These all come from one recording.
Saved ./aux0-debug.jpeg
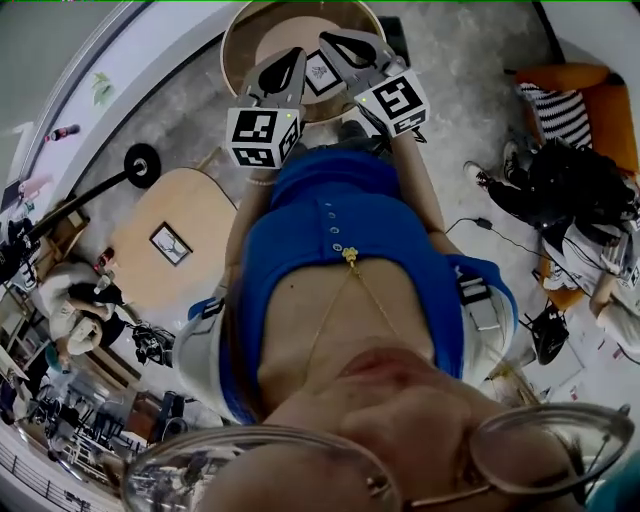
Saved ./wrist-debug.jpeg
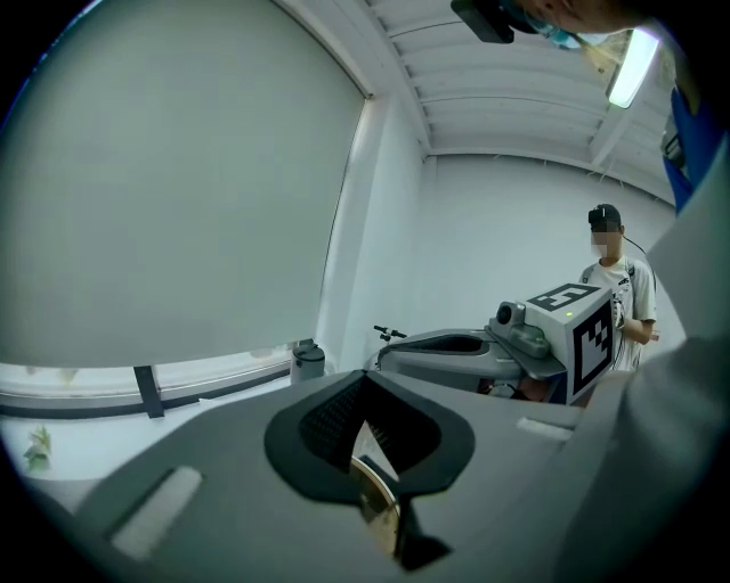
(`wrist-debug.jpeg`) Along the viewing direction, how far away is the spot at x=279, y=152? About 0.656 m.
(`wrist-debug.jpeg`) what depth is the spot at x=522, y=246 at I'd say 1.411 m.
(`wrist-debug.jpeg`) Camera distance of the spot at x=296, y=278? I'd estimate 0.924 m.
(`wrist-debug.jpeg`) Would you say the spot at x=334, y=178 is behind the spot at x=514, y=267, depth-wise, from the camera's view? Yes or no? no
